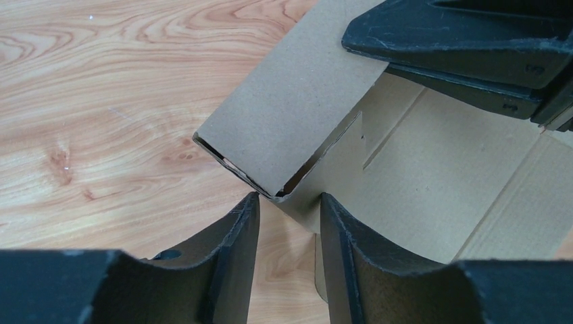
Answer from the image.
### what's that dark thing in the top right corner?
a gripper

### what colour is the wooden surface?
light pinkish brown

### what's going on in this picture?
a partly folded piece of greyish cardboard, which looks like a box, is sitting on a wooden surface. dark gripper fingers reach in from the bottom edge near its corner, and another dark gripper is at the top right, touching the cardboard.

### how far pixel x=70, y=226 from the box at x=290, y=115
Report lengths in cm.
roughly 18.2cm

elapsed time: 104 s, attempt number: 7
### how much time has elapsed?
104 s

